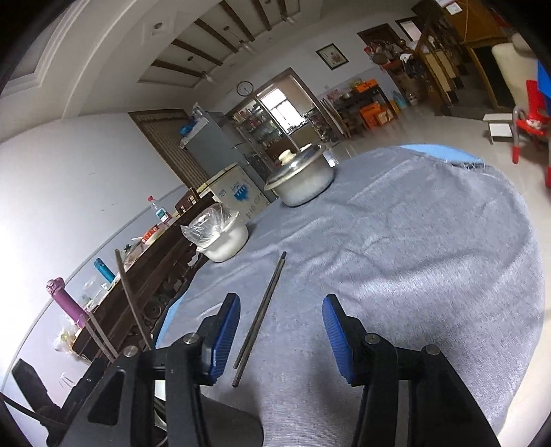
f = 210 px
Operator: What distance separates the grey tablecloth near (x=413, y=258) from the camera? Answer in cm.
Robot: about 20.8 centimeters
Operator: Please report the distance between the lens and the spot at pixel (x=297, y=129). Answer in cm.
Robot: about 440.4 centimeters
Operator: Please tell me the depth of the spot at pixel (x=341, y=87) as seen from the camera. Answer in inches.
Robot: about 134.6 inches
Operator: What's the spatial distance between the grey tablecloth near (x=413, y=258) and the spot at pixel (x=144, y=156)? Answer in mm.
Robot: about 2827 millimeters
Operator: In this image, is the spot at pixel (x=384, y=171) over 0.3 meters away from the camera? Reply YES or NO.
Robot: YES
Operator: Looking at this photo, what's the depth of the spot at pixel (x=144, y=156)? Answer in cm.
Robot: about 207.3 centimeters
